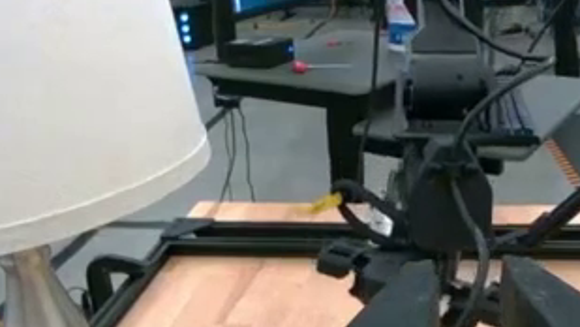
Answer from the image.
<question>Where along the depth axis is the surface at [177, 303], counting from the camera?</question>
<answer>Roughly 77.4 cm.</answer>
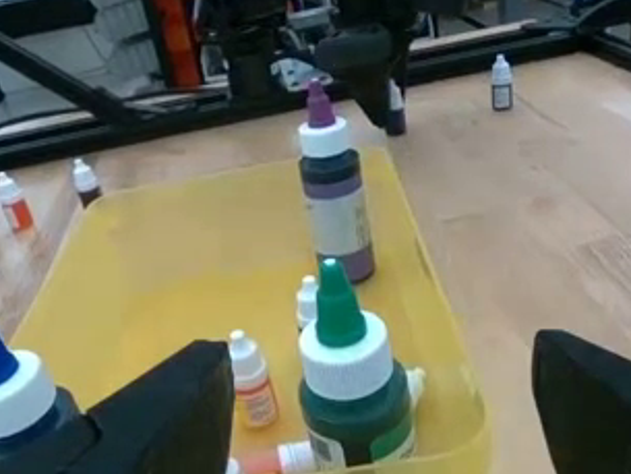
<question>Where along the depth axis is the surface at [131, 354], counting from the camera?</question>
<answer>Roughly 37.8 cm.</answer>
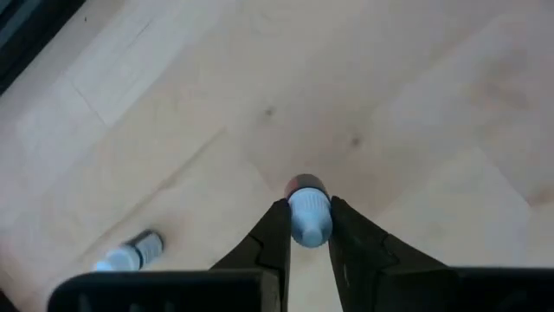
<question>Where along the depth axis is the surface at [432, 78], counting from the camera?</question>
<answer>Roughly 14.5 cm.</answer>
